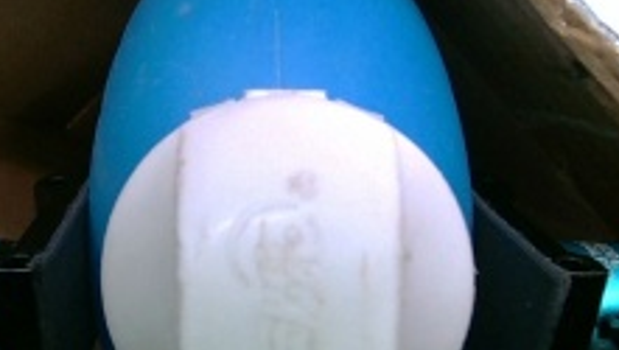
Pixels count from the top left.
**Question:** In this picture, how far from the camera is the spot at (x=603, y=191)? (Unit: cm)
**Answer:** 10.2 centimeters or so.

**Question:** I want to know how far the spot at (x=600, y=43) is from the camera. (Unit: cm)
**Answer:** I'd estimate 8.6 centimeters.

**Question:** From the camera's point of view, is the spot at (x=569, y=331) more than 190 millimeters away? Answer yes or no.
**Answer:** No.

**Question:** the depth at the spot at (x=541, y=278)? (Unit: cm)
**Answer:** 8.1 centimeters or so.

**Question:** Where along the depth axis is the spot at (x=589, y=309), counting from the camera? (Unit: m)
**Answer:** Around 0.080 meters.

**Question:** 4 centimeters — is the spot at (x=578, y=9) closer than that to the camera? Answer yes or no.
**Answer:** No.

